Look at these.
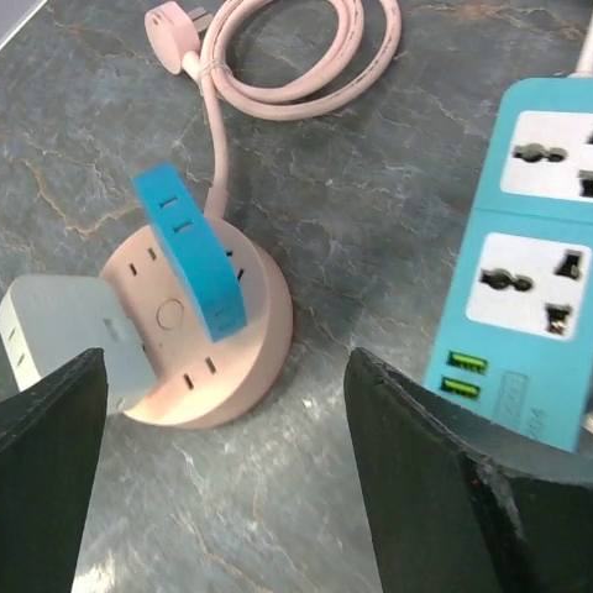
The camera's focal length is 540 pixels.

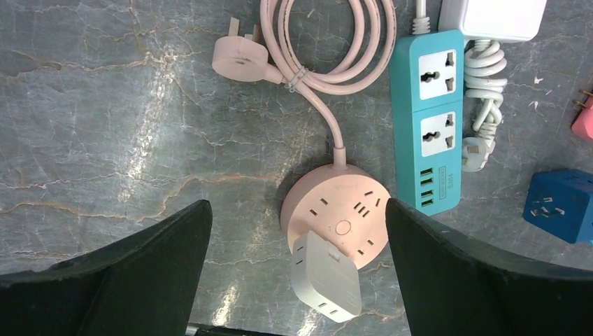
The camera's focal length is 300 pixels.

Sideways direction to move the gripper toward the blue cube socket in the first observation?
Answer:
left
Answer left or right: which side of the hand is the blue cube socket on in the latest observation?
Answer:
right
